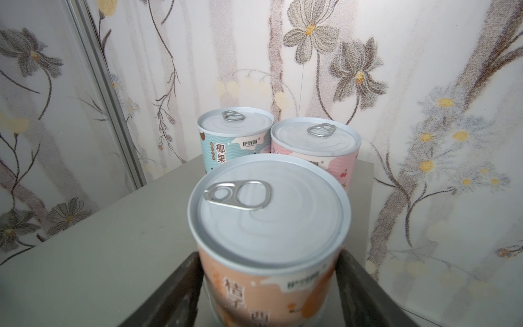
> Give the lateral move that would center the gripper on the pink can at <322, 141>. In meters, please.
right by 0.045
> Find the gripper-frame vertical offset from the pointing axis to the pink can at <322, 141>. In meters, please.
up by 0.032
